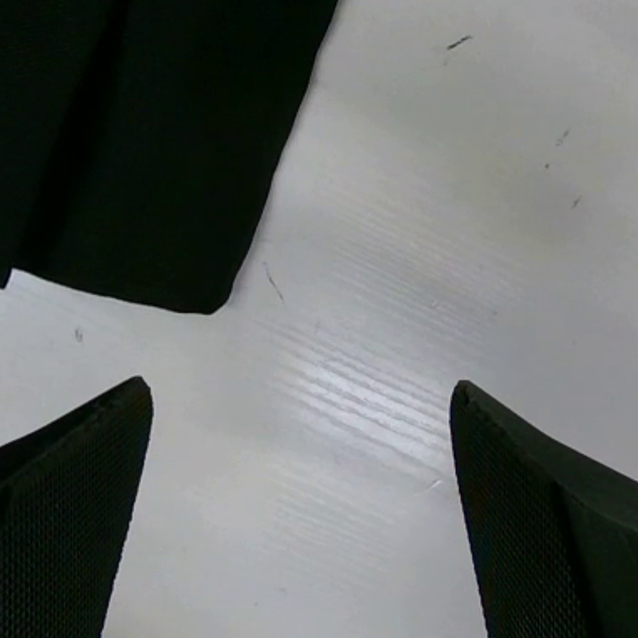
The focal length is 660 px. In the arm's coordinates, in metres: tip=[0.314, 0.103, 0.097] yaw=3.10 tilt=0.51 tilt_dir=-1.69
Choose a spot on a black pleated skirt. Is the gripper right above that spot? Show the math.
Black pleated skirt: pixel (62, 94)
Going straight down, the gripper lands at: (298, 274)
Gap right in the image ≈ -0.063 m
Gap up in the image ≈ 0.062 m
Image right, in the arm's axes = (cos(yaw), sin(yaw)) = (cos(3.10), sin(3.10)) = (-0.999, 0.042)
Image up, in the arm's axes = (-sin(yaw), cos(yaw)) = (-0.042, -0.999)
Move = gap right * image right + gap up * image up = -0.063 * (-0.999, 0.042) + 0.062 * (-0.042, -0.999) = (0.060, -0.065) m
Goal = tip + move = (0.314, 0.103) + (0.060, -0.065) = (0.374, 0.038) m
Distance to move = sqrt(0.060^2 + (-0.065)^2) = 0.088 m
Lined up (within 0.02 m)? 0.088 >= 0.02, so no
